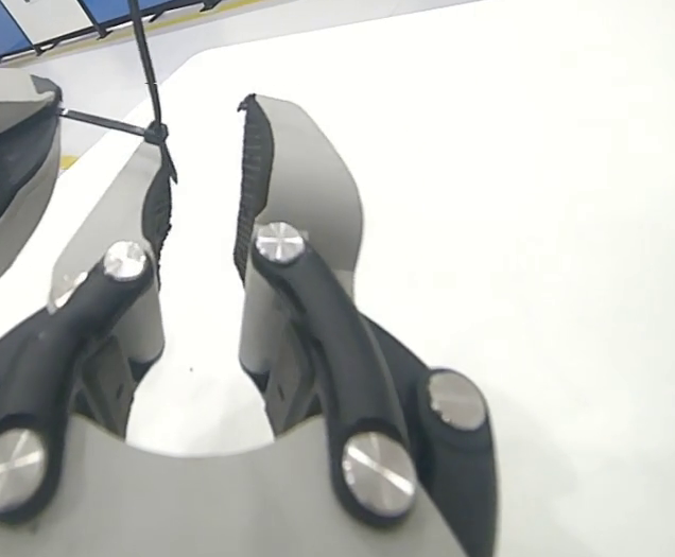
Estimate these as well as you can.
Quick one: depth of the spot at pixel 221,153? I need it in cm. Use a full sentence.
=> From where the picture was taken, the spot at pixel 221,153 is about 40.2 cm away.
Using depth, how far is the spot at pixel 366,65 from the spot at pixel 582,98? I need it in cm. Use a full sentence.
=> The estimated distance from the spot at pixel 582,98 to the spot at pixel 366,65 is 17.2 cm.
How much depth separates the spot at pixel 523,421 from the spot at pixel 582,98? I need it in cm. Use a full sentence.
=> The front-to-back separation from the spot at pixel 523,421 back to the spot at pixel 582,98 is 9.0 cm.
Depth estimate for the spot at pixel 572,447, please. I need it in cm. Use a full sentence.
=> The image puts the spot at pixel 572,447 at a depth of 21.2 cm.
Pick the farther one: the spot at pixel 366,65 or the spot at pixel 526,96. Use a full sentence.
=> Ranking the spot at pixel 366,65 and the spot at pixel 526,96 by depth, the farther comes out as the spot at pixel 366,65.
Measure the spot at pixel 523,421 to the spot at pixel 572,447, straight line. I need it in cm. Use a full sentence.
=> As the crow flies, the spot at pixel 523,421 to the spot at pixel 572,447 is 1.5 cm.
